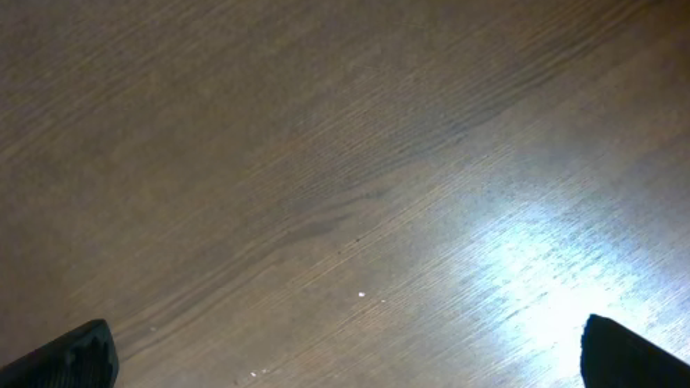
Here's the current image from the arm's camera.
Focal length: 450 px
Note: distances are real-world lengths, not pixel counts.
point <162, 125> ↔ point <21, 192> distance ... 11.3 cm
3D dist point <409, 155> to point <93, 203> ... 23.9 cm
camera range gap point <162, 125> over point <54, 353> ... 24.3 cm
